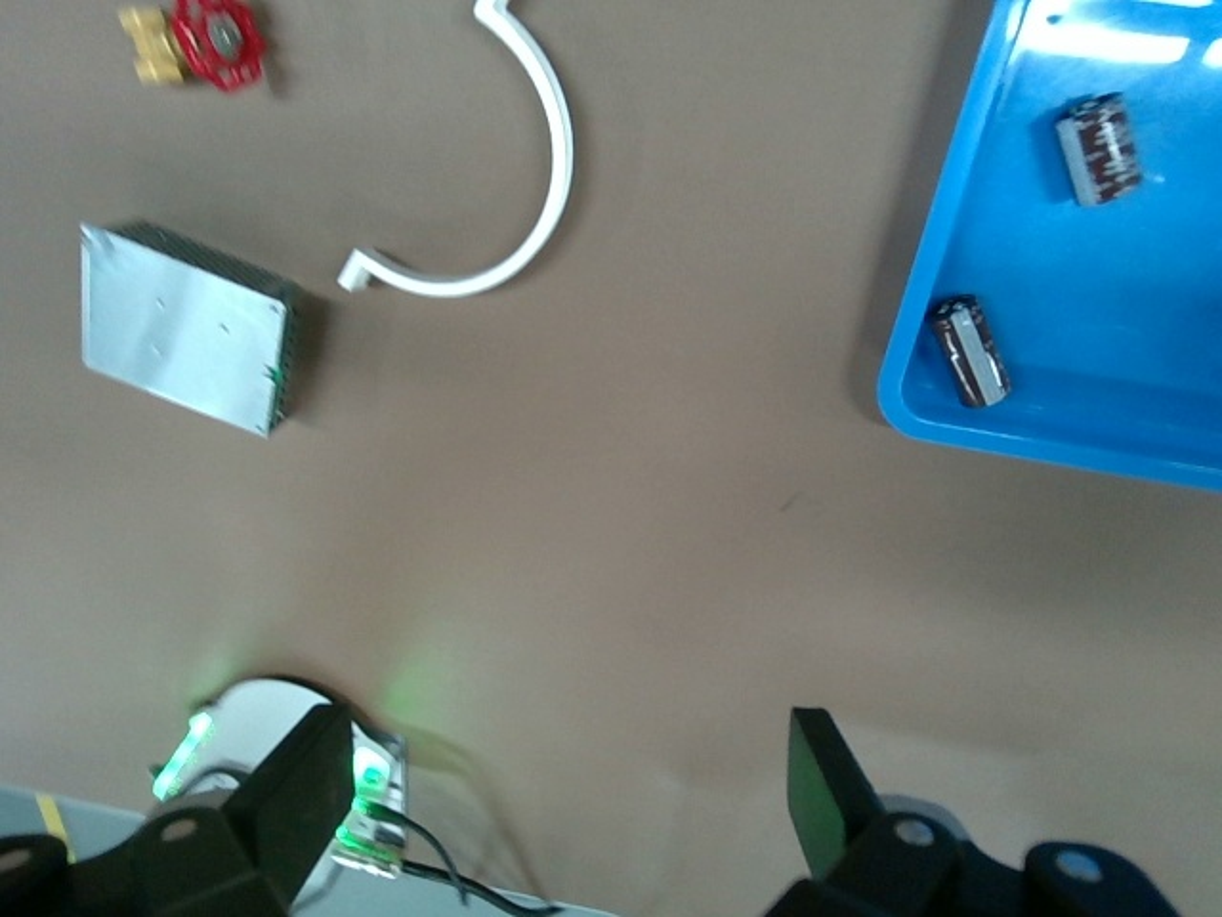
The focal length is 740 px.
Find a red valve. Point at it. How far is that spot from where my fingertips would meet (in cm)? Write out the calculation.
Where the fingertips would meet: pixel (570, 746), depth ≈ 16.4 cm
Red valve: pixel (218, 37), depth ≈ 38.5 cm
Forward = object depth - fingertip depth = 38.5 - 16.4 = 22.1 cm
Right of the fingertips ≈ -19.9 cm
Down from the fingertips ≈ -28.8 cm
Distance = √(forward² + right² + down²) = √(22.1² + (-19.9)² + (-28.8)²) = 41.4 cm
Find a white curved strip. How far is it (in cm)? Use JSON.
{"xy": [367, 266], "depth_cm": 44.3}
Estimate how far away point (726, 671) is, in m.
0.579
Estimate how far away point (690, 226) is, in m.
0.431
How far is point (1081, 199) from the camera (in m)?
0.377
